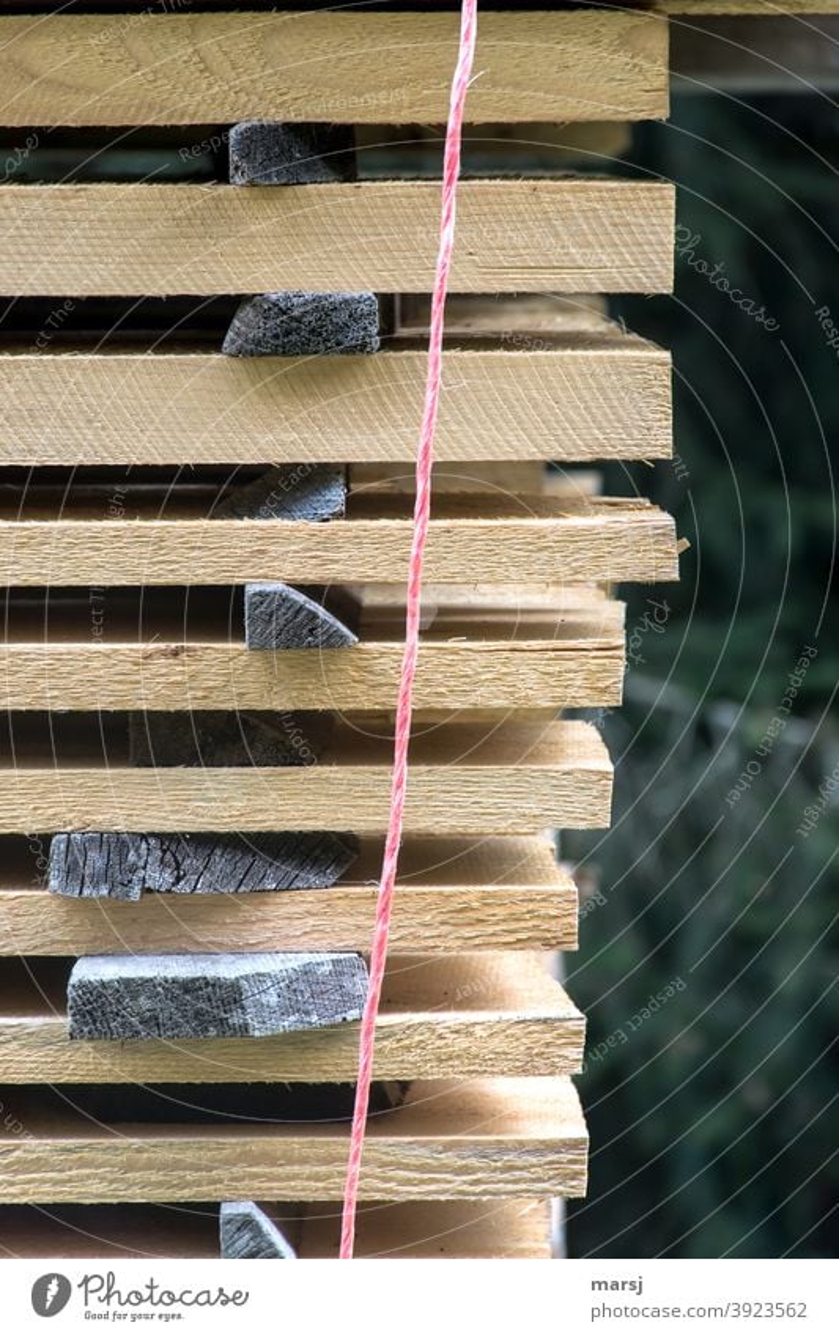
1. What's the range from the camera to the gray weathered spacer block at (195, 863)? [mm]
969
